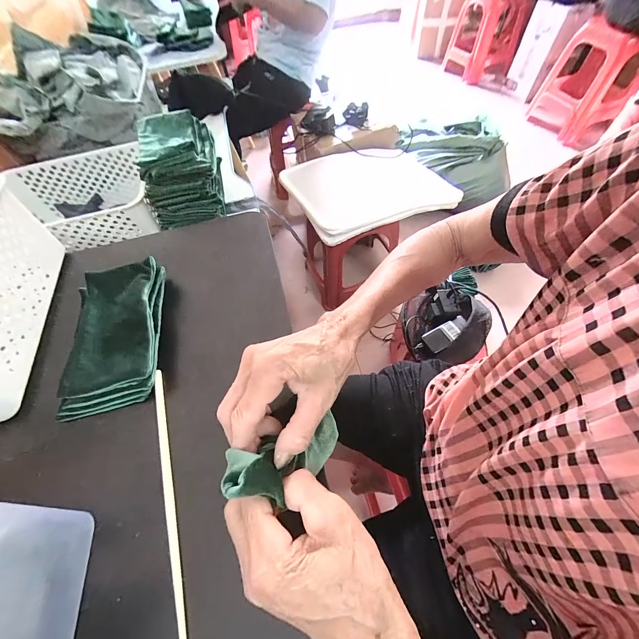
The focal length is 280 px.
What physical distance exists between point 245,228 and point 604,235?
410 millimetres

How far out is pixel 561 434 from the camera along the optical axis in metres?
0.20

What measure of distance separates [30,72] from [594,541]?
116.6 centimetres

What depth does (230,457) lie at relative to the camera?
0.19 meters

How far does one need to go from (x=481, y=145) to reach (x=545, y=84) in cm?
92.8

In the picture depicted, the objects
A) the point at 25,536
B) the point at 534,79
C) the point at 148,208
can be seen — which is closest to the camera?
the point at 25,536

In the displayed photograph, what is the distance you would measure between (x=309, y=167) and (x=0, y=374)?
1.02m

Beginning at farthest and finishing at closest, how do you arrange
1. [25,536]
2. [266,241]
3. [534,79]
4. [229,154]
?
[534,79] > [229,154] > [266,241] > [25,536]

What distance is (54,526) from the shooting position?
0.751 feet

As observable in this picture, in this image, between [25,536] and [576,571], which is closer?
[576,571]

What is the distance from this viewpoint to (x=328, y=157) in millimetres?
1063

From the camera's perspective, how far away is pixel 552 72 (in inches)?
65.23

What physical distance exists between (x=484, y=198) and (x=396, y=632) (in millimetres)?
1557

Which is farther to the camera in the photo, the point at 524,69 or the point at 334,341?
the point at 524,69

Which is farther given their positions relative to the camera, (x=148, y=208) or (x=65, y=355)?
(x=148, y=208)

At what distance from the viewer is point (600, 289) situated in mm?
198

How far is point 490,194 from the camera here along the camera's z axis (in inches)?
51.19

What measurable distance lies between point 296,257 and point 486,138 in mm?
1051

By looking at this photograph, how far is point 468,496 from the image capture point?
288 mm

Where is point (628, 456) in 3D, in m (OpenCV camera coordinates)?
(0.174, 0.077, 0.158)

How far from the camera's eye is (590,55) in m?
1.61

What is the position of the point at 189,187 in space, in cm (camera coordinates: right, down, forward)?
(-22.4, -22.9, 48.6)

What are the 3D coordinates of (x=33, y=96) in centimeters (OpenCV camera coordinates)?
(-62.8, -49.0, 61.8)
